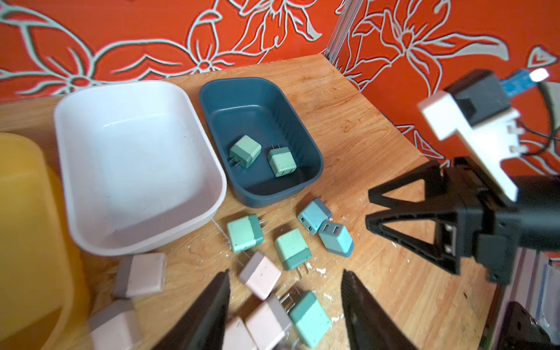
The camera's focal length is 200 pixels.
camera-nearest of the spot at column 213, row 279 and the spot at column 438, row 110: spot at column 213, row 279
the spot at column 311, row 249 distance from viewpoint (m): 0.322
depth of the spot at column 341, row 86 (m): 0.612
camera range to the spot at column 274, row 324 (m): 0.233
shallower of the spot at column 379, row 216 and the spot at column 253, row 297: spot at column 379, row 216
